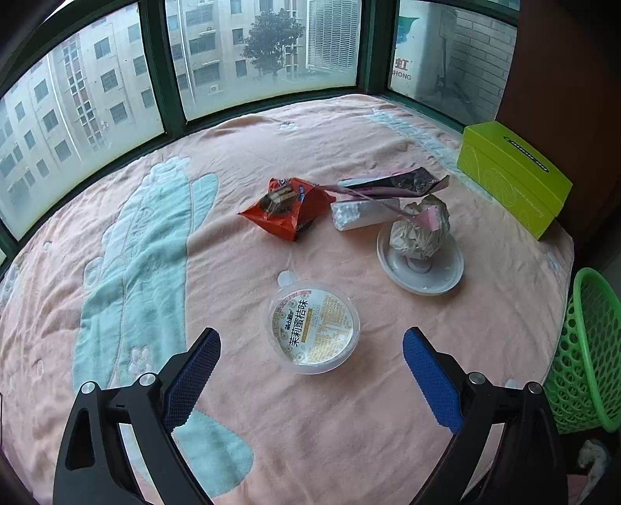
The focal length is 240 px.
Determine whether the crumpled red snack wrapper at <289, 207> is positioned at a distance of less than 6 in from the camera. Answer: No
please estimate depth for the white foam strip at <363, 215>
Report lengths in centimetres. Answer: 21 cm
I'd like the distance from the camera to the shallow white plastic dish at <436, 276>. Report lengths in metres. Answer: 0.22 m
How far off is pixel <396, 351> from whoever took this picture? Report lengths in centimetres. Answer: 18 cm
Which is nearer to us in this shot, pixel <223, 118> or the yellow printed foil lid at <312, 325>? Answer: The yellow printed foil lid at <312, 325>
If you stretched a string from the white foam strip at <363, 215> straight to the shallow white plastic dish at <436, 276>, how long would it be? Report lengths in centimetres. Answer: 10 cm
